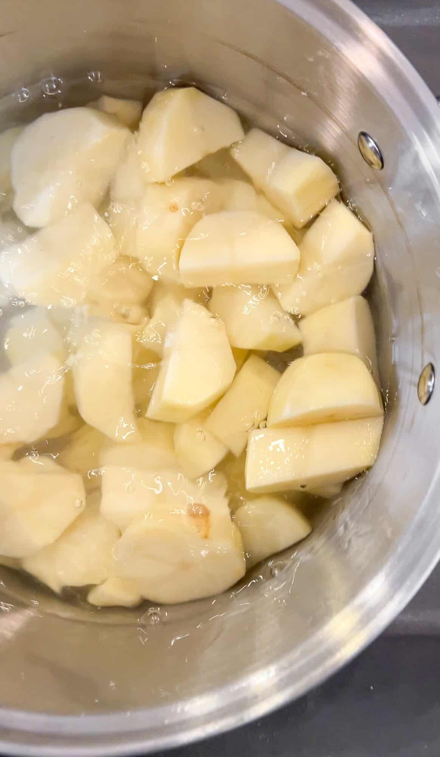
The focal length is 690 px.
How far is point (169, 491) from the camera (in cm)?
25.3
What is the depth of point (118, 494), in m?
0.249
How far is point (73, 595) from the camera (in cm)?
26.0
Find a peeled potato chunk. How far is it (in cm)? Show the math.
Position in the image: (310, 455)
Opposite edges: (245, 468), (378, 440)
Apparent size = √((378 − 245)² + (468 − 440)²) = 136 px
Real size ≈ 4.8 cm
Depth = focal length × real size / apparent size = 690 × 4.8 / 136 = 24.4 cm
